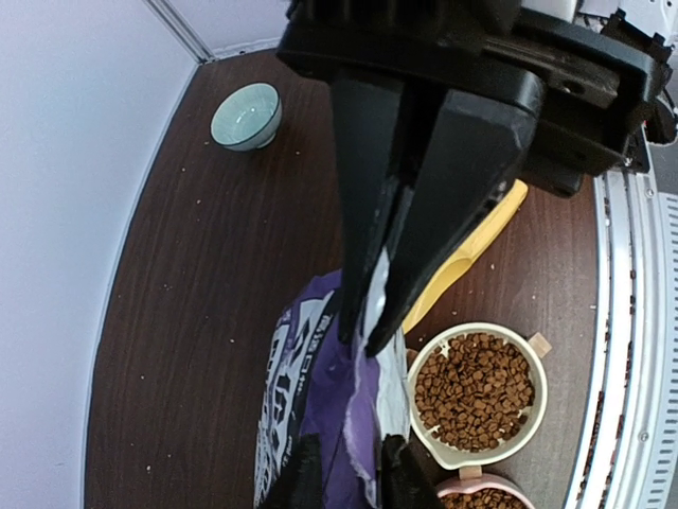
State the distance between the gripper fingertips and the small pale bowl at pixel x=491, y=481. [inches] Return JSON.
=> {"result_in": 9.5}
